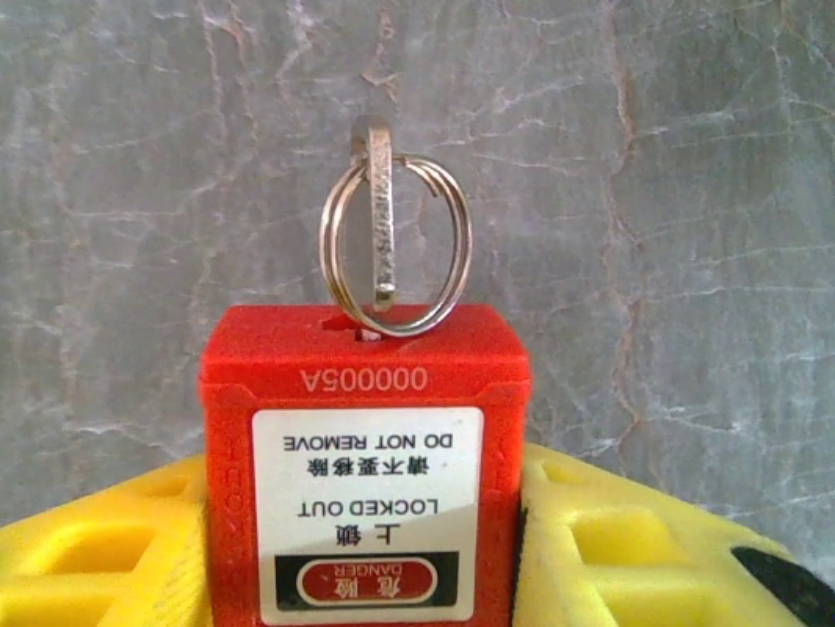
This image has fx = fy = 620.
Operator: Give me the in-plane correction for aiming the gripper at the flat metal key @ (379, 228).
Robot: right 0 cm, up 4 cm
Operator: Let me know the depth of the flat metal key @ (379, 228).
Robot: 7 cm
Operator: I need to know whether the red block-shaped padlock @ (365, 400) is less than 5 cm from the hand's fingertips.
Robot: yes
